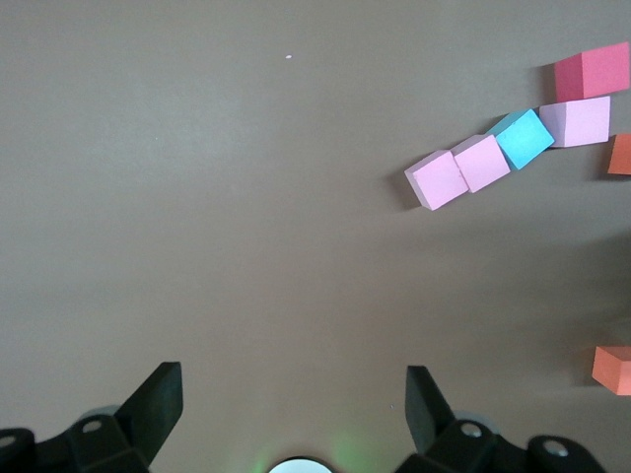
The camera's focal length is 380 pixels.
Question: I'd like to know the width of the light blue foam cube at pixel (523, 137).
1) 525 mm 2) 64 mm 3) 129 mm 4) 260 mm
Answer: 2)

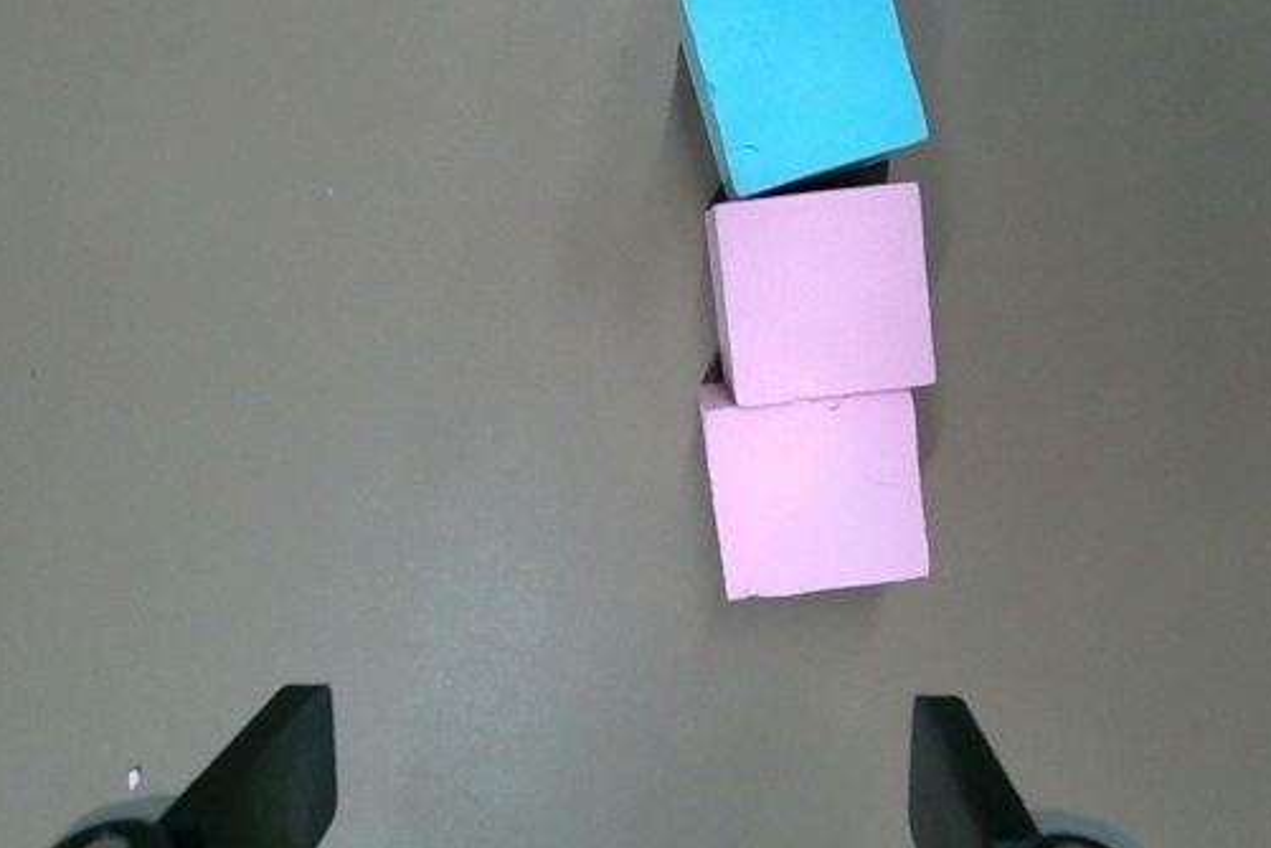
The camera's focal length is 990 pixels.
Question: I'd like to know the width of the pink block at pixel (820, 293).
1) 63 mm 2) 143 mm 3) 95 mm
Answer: 1)

